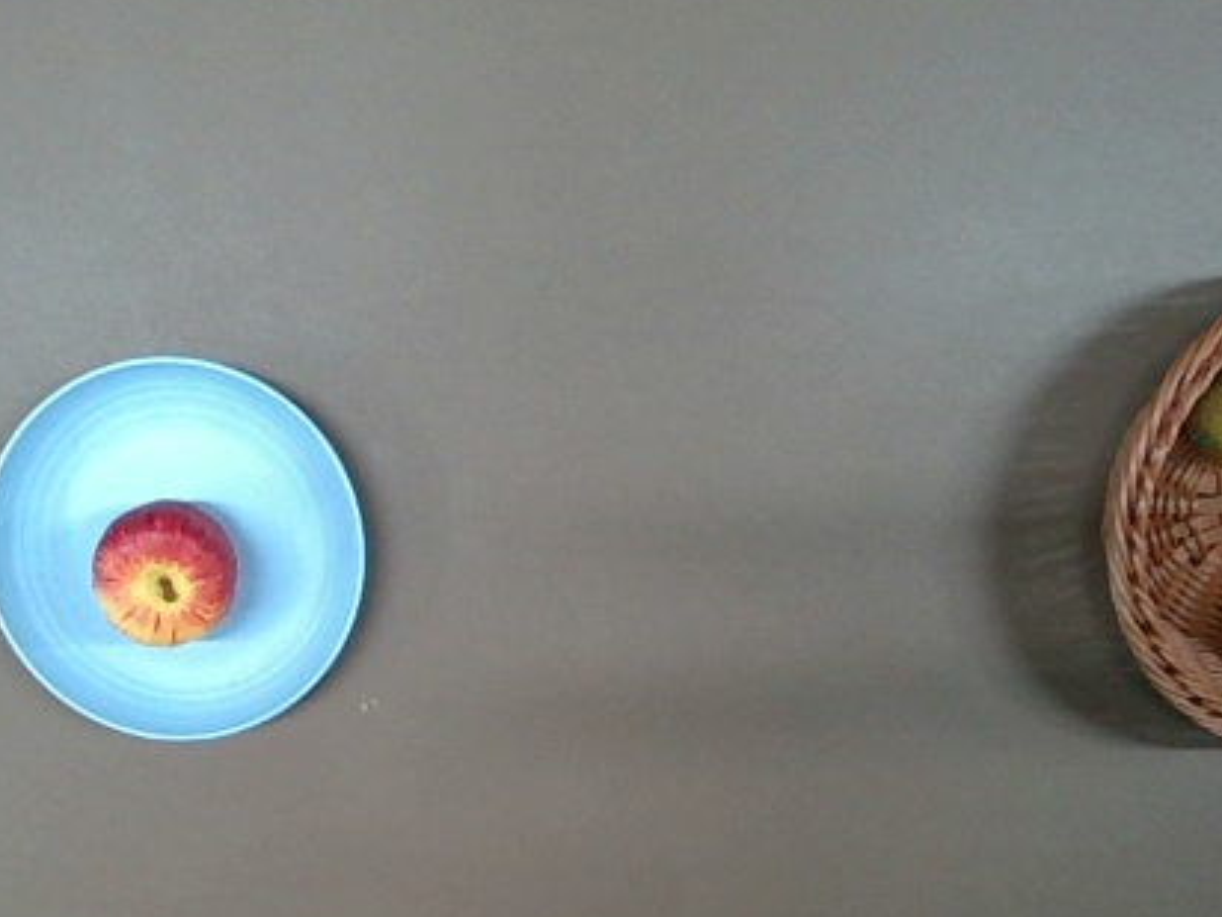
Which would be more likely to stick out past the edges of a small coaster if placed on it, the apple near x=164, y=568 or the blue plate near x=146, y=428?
the blue plate
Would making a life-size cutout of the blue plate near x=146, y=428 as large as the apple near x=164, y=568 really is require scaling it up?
no
